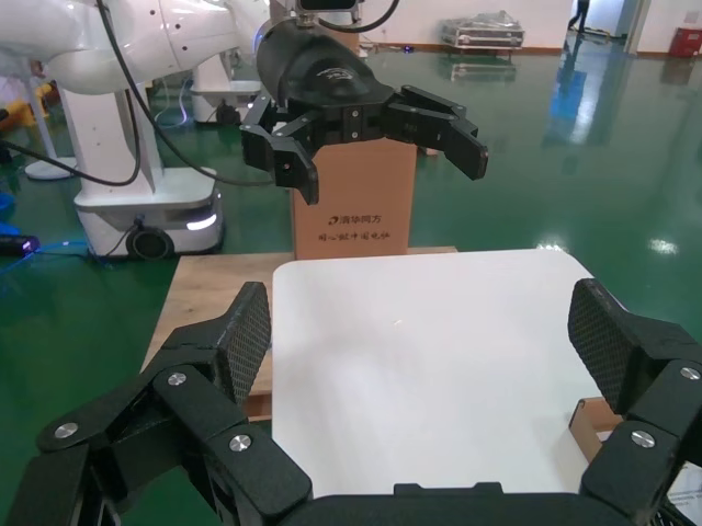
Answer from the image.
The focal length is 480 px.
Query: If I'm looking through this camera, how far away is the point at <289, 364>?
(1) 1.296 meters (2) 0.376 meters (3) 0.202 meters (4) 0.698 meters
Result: 4
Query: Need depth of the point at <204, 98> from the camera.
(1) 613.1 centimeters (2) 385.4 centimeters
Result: 2
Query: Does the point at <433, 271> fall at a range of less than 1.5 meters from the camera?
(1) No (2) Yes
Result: 2
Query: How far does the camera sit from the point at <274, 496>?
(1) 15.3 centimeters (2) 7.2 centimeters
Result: 2
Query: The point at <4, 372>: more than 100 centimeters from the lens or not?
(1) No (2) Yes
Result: 2
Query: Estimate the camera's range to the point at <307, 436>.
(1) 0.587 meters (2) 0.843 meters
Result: 1
